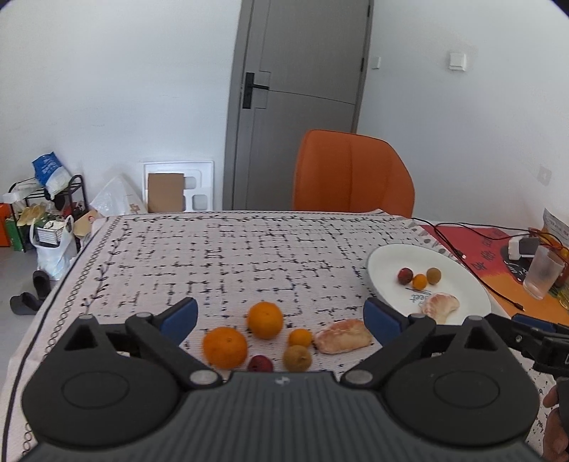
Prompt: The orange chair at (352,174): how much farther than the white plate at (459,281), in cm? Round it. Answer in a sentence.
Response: How much farther the orange chair at (352,174) is than the white plate at (459,281) from the camera: 51 cm.

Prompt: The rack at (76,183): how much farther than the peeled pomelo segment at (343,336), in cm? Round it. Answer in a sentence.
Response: How much farther the rack at (76,183) is than the peeled pomelo segment at (343,336) from the camera: 107 cm.

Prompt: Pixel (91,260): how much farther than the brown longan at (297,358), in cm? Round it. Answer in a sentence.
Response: How much farther pixel (91,260) is than the brown longan at (297,358) from the camera: 10 cm.

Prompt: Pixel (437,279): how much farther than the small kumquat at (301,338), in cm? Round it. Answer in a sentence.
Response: How much farther pixel (437,279) is than the small kumquat at (301,338) from the camera: 11 cm.

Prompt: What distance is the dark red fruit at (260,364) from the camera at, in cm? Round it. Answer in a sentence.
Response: The distance between the lens and the dark red fruit at (260,364) is 22 cm.

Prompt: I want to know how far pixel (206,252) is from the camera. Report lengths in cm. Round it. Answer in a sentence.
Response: The distance from the camera to pixel (206,252) comes out to 39 cm.

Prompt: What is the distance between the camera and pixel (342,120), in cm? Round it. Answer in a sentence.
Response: The estimated depth of pixel (342,120) from the camera is 166 cm.

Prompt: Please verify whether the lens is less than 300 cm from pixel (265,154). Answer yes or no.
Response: Yes

